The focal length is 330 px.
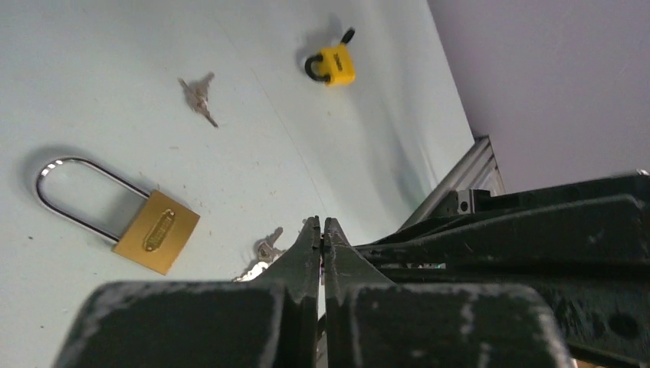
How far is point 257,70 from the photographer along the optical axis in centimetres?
35.8

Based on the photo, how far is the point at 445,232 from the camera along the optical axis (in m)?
0.143

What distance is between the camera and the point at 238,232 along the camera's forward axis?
328mm

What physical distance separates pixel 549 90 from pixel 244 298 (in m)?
0.740

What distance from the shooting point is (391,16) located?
533 millimetres

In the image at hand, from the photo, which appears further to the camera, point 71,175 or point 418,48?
point 418,48

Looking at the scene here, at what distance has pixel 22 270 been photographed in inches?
8.73

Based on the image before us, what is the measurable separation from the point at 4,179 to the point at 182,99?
13.9 cm

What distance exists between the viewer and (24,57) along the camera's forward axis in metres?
0.232

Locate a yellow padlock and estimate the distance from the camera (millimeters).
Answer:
[335,64], 402 millimeters

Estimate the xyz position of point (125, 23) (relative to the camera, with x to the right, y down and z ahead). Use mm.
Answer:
(-171, -136, 276)

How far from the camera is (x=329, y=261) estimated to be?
9.6cm

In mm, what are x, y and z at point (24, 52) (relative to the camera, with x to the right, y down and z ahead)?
(-214, -93, 232)

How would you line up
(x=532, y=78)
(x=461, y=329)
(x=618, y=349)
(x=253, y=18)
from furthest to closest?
(x=532, y=78) > (x=253, y=18) > (x=618, y=349) > (x=461, y=329)

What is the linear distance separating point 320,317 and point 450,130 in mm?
623

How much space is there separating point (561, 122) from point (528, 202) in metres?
0.606

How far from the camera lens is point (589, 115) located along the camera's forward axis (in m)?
0.591

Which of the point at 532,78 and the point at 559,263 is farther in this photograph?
the point at 532,78
